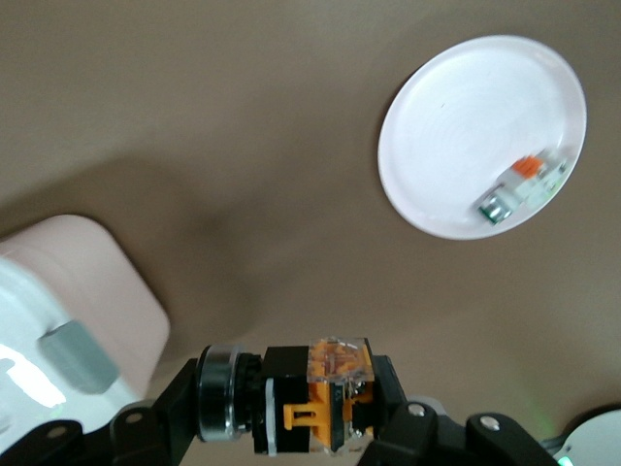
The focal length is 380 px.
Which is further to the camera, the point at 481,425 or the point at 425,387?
the point at 425,387

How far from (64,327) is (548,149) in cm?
44.5

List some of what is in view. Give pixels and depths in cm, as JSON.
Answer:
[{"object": "pink plate", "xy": [456, 116], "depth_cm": 34.8}, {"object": "orange switch", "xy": [315, 398], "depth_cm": 13.2}]

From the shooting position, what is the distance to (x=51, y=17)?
12.93 inches

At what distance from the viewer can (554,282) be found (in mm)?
423

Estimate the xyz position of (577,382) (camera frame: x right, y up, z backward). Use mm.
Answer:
(347, -193, -486)

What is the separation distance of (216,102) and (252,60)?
51mm

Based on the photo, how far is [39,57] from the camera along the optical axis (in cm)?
34.3

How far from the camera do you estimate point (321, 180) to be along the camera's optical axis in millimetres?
383

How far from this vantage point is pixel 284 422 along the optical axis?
131 millimetres

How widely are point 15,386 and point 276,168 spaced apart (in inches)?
11.56

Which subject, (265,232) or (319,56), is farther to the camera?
(265,232)

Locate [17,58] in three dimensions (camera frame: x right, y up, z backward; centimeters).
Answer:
(-27.2, 16.2, -34.4)

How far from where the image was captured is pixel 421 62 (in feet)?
1.089

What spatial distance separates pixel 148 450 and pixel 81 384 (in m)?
0.265

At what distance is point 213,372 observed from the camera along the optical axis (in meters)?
0.140

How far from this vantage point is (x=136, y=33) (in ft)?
1.085

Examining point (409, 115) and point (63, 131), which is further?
point (63, 131)
